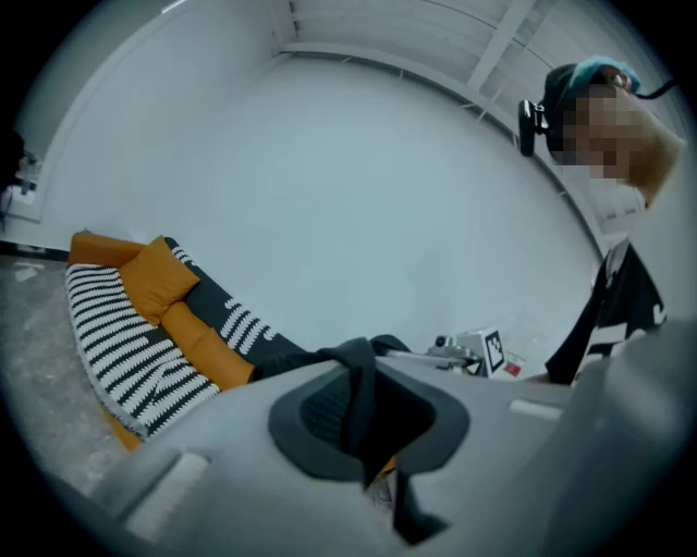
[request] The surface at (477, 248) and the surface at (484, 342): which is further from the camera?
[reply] surface at (477, 248)
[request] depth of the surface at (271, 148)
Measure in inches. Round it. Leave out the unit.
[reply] 30
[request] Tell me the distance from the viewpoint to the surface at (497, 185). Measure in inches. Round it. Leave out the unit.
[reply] 32
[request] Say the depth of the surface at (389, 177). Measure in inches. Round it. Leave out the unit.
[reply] 31
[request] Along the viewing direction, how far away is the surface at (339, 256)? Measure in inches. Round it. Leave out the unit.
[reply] 30
